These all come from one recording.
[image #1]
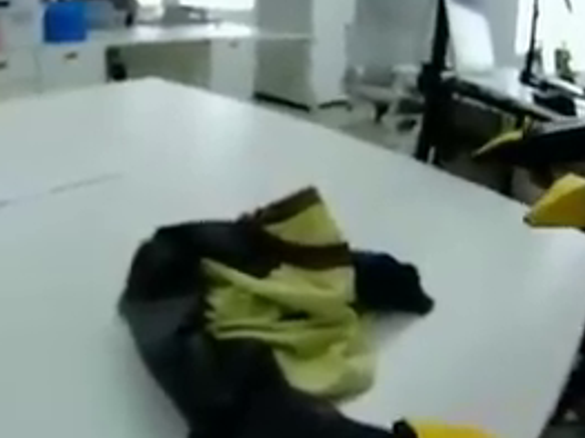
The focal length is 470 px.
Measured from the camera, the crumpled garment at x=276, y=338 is 31 centimeters away.
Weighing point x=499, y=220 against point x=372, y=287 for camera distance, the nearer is point x=372, y=287.
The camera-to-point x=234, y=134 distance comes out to 83 centimeters.
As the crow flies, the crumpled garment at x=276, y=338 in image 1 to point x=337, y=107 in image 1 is 415 centimeters.
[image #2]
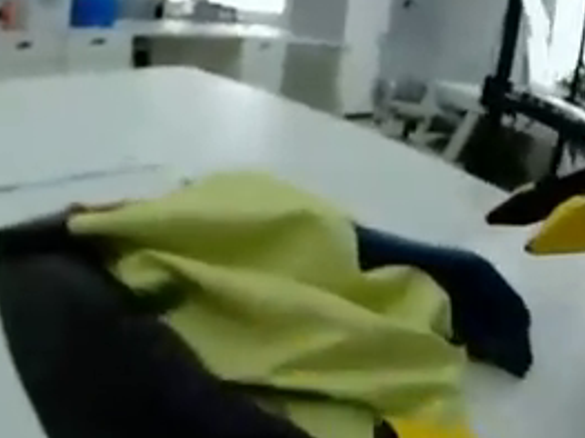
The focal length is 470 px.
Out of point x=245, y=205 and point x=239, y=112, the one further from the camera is point x=239, y=112.
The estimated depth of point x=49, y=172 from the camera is 45 centimeters.
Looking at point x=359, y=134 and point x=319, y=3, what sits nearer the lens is point x=359, y=134.
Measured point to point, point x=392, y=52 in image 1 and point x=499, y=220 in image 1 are 457 centimeters apart.
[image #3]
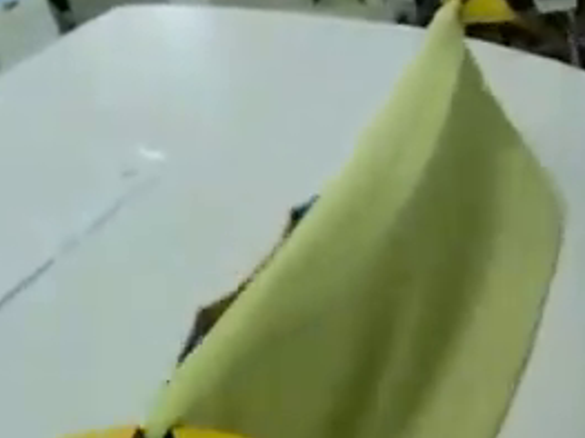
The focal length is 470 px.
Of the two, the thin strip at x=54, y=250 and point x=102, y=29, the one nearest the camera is the thin strip at x=54, y=250.
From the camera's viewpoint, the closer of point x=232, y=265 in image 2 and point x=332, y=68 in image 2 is point x=232, y=265 in image 2.
